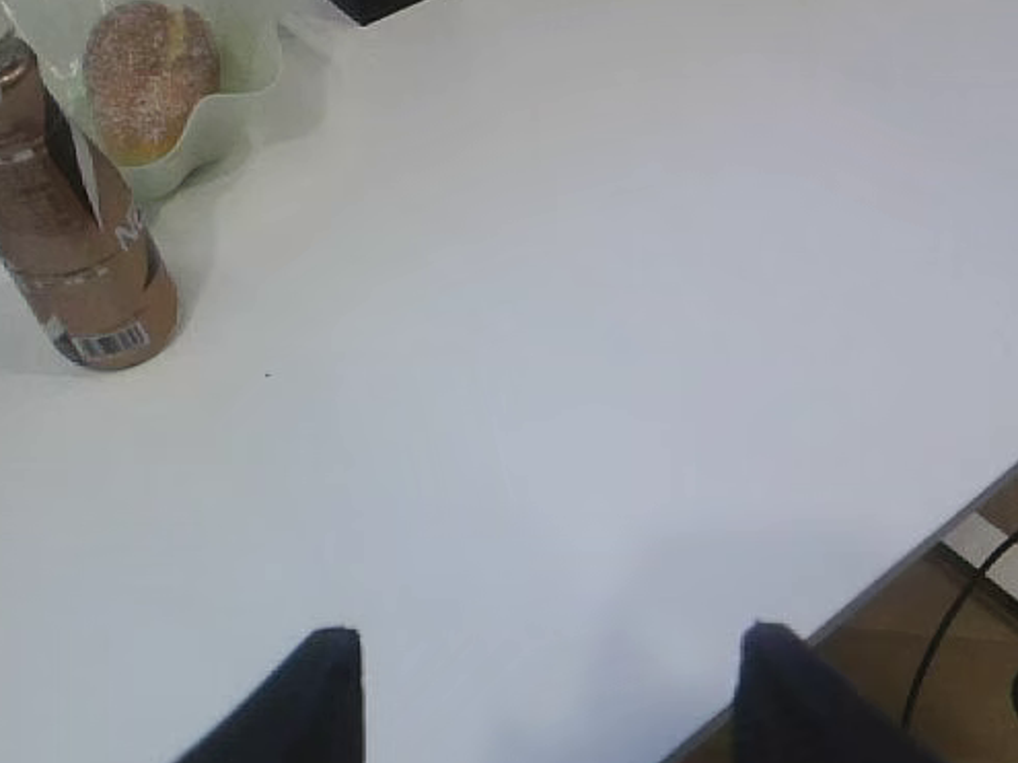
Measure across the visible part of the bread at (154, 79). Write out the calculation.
Real size ≈ 6.4 cm
Edges: (90, 92), (219, 66)
Size in pixels = √((219 − 90)² + (92 − 66)²) = 132 px
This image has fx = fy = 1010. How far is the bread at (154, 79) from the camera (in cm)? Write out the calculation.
Distance from the camera = focal length × real size ÷ size in pixels = 1010 × 6.4 ÷ 132 = 49.0 cm
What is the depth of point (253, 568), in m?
0.385
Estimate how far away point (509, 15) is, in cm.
60.8
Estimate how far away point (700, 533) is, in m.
0.382
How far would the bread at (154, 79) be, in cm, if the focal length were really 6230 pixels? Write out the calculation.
Distance from the camera = focal length × real size ÷ size in pixels = 6230 × 6.4 ÷ 132 = 302.1 cm
